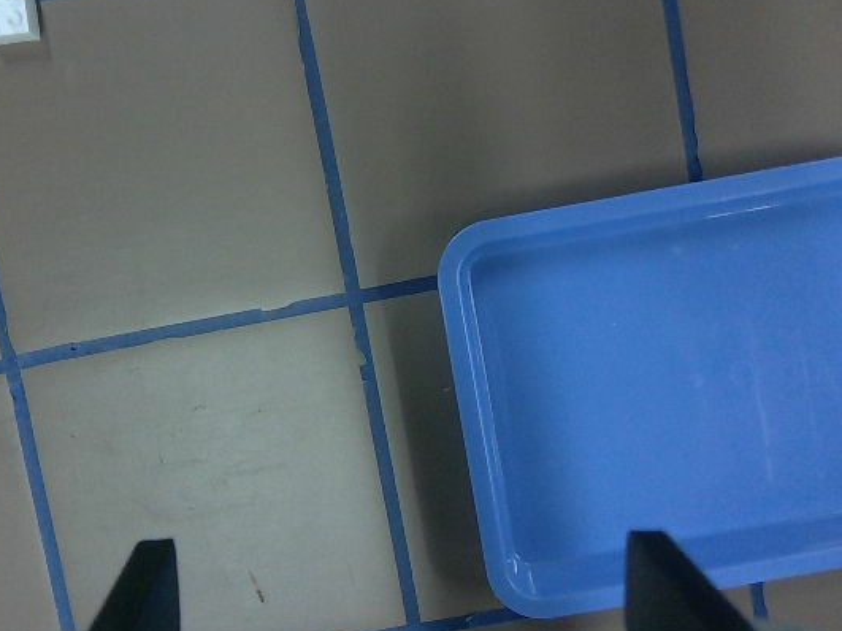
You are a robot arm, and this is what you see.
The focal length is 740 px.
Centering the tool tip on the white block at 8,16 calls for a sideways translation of 227 mm left.
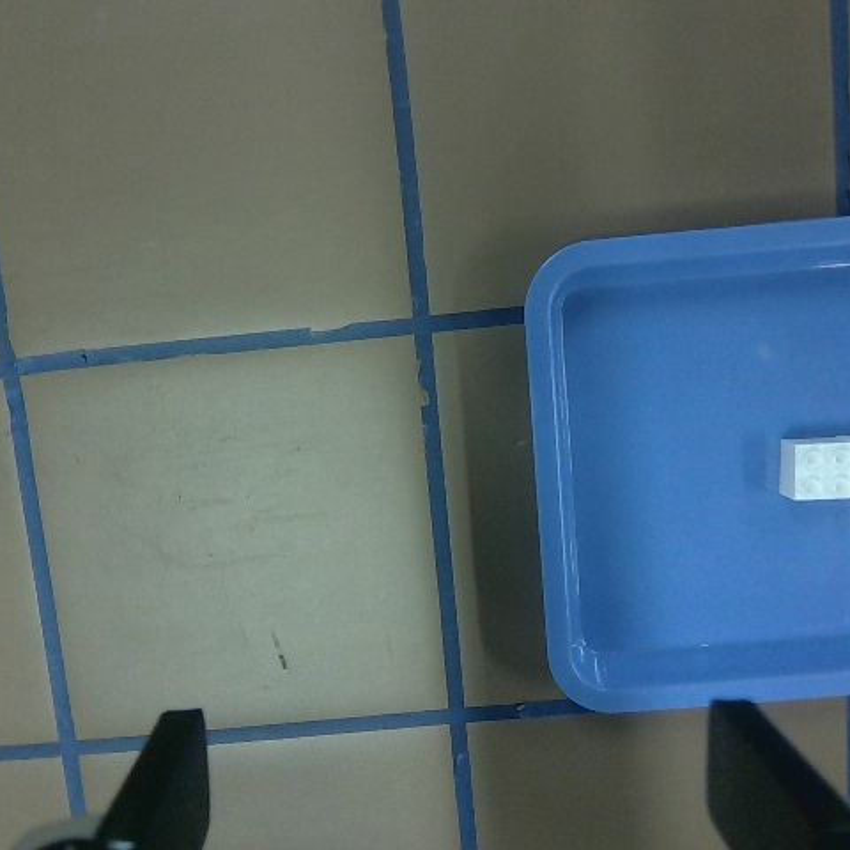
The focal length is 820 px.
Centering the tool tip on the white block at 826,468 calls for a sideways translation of 230 mm right.
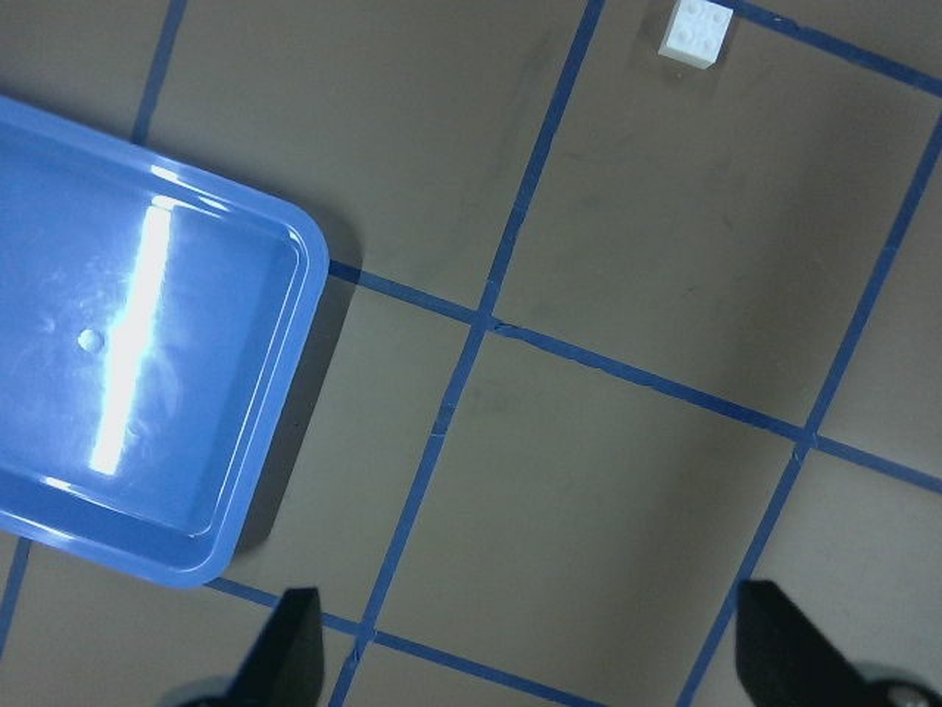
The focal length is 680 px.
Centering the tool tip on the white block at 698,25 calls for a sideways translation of 121 mm right.
